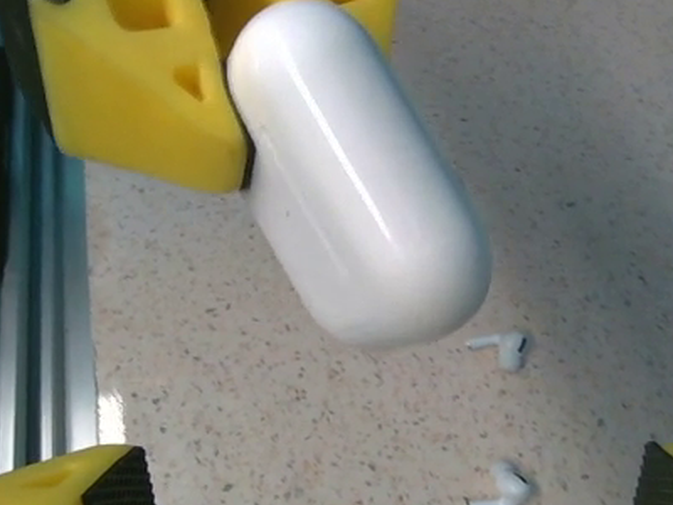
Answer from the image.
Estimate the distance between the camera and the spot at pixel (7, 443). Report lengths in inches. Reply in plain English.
Looks like 14.3 in.
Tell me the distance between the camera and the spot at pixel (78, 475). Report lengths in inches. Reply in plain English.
Roughly 3.2 in from the viewpoint.
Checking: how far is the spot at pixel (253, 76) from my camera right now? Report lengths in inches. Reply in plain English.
That's 4.0 in.
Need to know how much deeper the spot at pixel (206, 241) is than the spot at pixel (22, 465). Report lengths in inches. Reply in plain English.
That's about 2.3 in.
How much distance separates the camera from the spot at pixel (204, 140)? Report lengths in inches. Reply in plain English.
It's about 4.2 in away.
